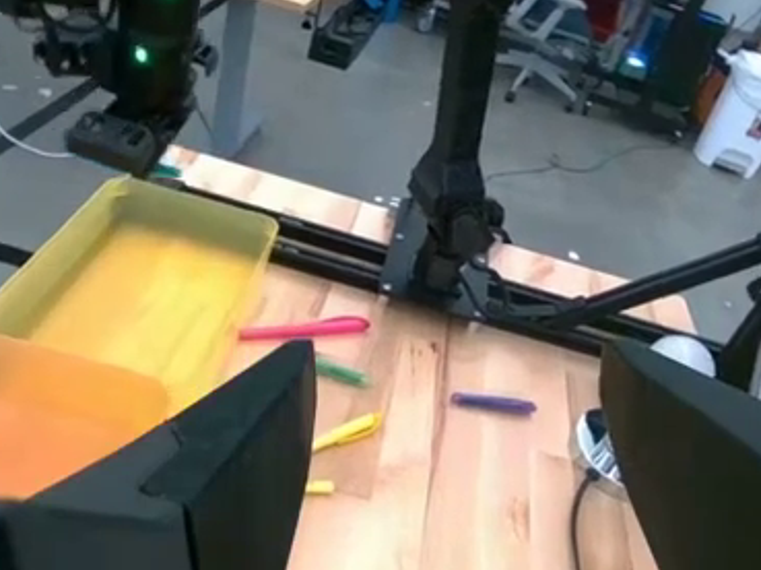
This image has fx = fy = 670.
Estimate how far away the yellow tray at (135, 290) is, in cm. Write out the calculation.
True size: about 19.2 cm
Edges: (52, 240), (240, 324)
Apparent size = sqrt((240 - 52)^2 + (324 - 240)^2) = 206 px
Distance = focal length * true size / apparent size = 670 * 19.2 / 206 = 62.4 cm
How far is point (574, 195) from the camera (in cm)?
312.5
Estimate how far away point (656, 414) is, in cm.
8.7
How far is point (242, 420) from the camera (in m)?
0.07
